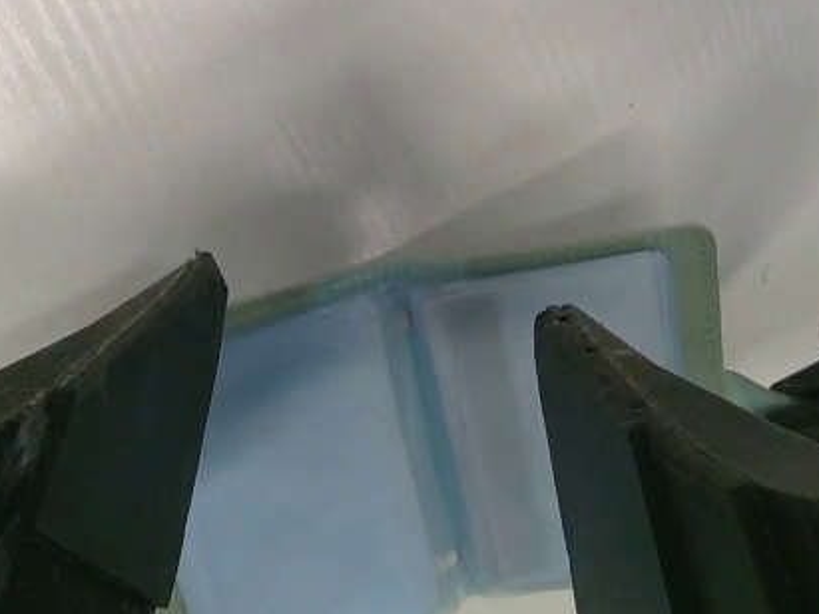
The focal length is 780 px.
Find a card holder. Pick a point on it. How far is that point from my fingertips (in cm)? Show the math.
Where the fingertips would meet: pixel (374, 323), depth ≈ 14.9 cm
Card holder: pixel (373, 489), depth ≈ 19.5 cm
Ahead = object depth − fingertip depth = 19.5 − 14.9 = 4.6 cm
Right of the fingertips ≈ -0.2 cm
Down from the fingertips ≈ 4.7 cm
Distance = √(ahead² + right² + down²) = √(4.6² + (-0.2)² + 4.7²) = 6.6 cm
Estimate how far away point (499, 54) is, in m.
0.200
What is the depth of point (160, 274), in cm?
17.6
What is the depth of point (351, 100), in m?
0.186
